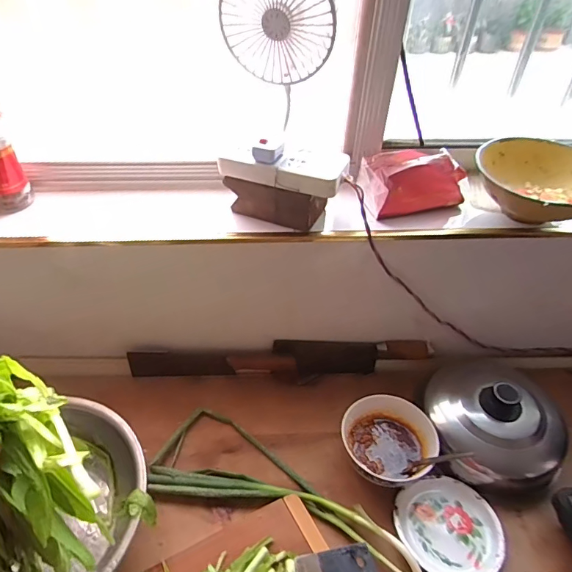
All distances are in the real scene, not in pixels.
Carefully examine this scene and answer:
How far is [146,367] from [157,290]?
0.16m

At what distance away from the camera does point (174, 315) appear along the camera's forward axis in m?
0.87

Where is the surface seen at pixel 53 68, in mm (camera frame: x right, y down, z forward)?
(-411, -382, 798)

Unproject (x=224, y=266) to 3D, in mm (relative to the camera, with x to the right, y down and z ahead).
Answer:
(-116, -35, 829)

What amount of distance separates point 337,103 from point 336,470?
1.865ft

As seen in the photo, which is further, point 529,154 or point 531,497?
point 529,154

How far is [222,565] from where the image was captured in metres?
0.54

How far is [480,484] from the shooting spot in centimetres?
65.3

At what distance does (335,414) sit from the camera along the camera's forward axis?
74.5 cm

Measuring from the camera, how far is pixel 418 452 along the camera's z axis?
0.66 metres

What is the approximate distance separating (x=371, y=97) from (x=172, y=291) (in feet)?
1.58

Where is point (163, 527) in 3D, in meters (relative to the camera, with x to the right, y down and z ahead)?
(-0.173, 0.342, 0.602)

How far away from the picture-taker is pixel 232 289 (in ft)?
2.77

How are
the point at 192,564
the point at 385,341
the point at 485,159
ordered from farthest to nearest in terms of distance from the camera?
1. the point at 385,341
2. the point at 485,159
3. the point at 192,564

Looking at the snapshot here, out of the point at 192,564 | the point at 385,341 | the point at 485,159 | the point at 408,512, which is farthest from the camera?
the point at 385,341

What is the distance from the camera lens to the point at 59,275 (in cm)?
80.7

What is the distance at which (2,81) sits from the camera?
77.6 centimetres

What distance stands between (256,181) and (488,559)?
0.60 meters

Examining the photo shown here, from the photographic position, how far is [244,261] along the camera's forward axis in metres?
0.82

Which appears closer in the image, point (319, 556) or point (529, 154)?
point (319, 556)

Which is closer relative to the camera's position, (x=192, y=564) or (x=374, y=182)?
(x=192, y=564)

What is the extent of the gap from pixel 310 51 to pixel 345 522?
626 mm

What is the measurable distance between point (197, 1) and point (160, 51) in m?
0.11
